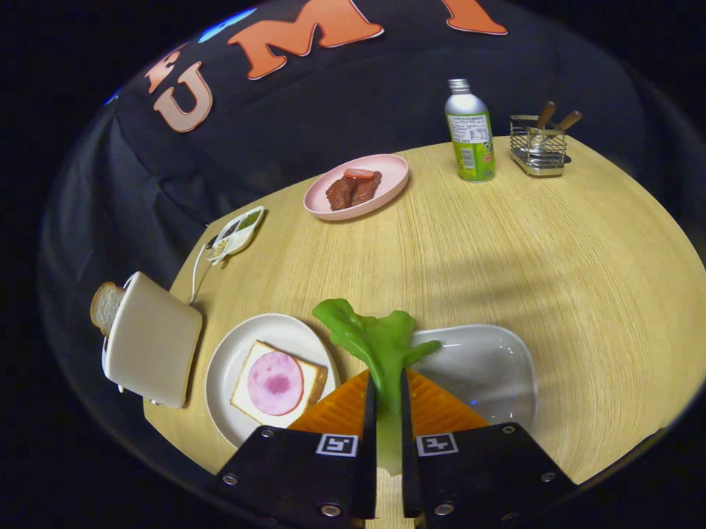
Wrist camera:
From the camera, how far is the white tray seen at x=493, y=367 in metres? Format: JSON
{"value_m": 0.152}
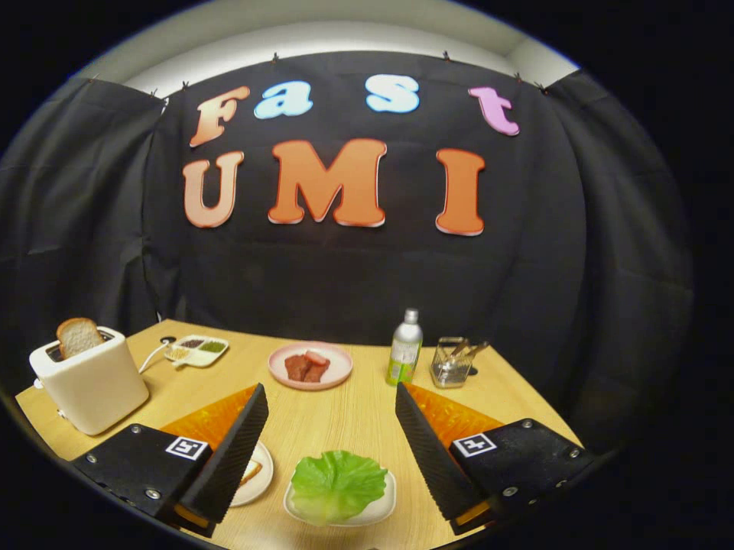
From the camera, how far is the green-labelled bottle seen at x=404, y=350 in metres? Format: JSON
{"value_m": 0.482}
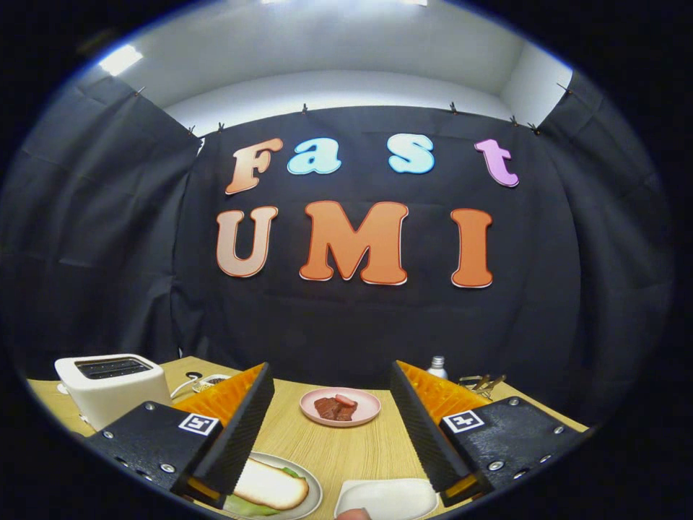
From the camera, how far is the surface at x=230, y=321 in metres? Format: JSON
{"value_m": 0.884}
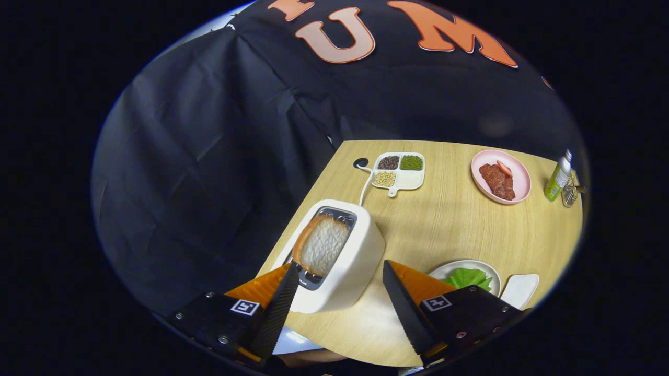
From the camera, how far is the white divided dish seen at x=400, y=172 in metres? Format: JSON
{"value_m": 0.486}
